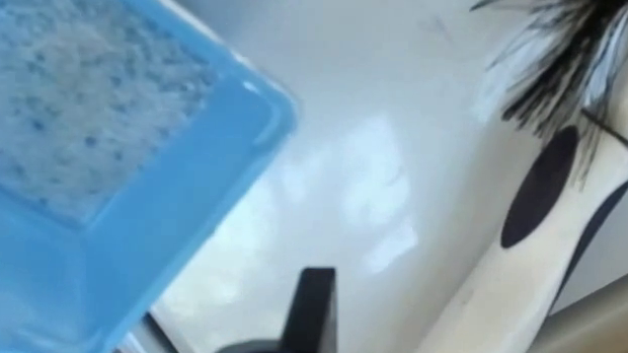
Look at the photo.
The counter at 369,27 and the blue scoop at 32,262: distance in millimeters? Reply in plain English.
roughly 93 mm
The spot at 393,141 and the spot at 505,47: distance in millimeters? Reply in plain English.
roughly 38 mm
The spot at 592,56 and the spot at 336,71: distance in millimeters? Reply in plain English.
roughly 63 mm
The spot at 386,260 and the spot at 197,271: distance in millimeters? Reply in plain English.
roughly 53 mm
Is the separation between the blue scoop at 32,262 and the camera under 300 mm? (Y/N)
Y
